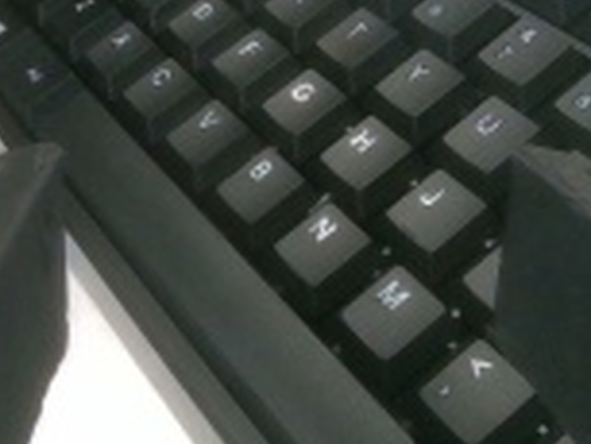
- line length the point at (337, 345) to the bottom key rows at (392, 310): 0.5 inches.
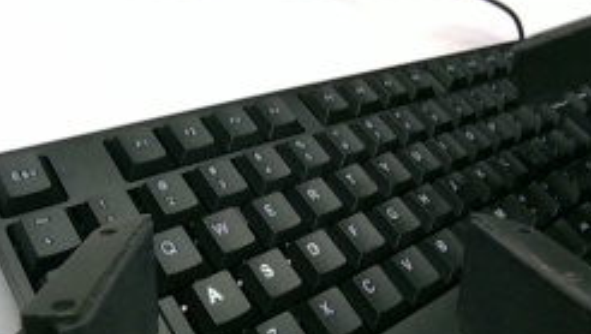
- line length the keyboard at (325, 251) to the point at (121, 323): 3.7 inches.
